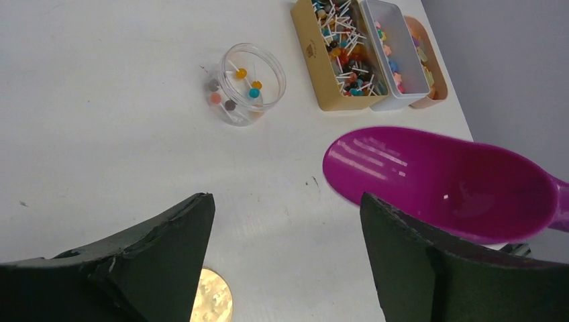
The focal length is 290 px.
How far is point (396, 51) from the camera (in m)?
0.572
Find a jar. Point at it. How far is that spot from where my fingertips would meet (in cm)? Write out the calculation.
Where the fingertips would meet: at (285, 199), depth ~ 14.9 cm
Jar: at (245, 83), depth ~ 38.8 cm
Ahead = object depth - fingertip depth = 38.8 - 14.9 = 23.9 cm
Right of the fingertips ~ -5.5 cm
Down from the fingertips ~ -12.5 cm
Distance = sqrt(ahead**2 + right**2 + down**2) = sqrt(23.9**2 + (-5.5)**2 + (-12.5)**2) = 27.5 cm
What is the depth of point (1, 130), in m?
0.259
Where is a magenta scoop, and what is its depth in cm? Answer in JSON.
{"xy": [467, 186], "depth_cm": 16.7}
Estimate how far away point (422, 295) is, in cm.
8.1
